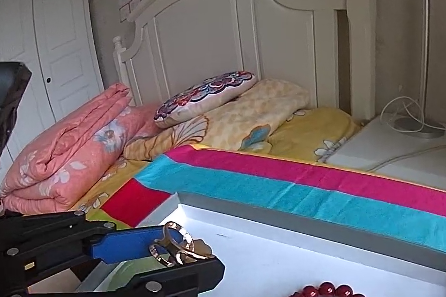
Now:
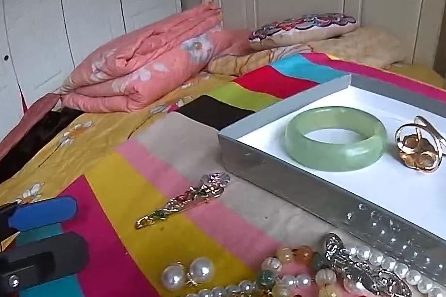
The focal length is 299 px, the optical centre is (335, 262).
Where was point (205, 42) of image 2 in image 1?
[117, 129]
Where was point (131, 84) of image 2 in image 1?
[53, 187]
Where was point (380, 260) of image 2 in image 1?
out of view
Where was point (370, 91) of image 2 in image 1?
[197, 207]
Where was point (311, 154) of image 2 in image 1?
out of view
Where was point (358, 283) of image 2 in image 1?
out of view
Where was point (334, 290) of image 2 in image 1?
out of view
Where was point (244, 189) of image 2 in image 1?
out of view
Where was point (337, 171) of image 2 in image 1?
out of view
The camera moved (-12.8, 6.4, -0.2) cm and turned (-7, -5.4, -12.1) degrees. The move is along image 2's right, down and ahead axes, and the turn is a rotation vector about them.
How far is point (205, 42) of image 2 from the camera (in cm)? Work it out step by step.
In image 1: (117, 129)
Lens distortion: too large to triangulate
Depth ≈ 80.0 cm
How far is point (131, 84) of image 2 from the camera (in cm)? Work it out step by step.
In image 1: (53, 187)
Lens distortion: too large to triangulate
Depth ≈ 64.1 cm
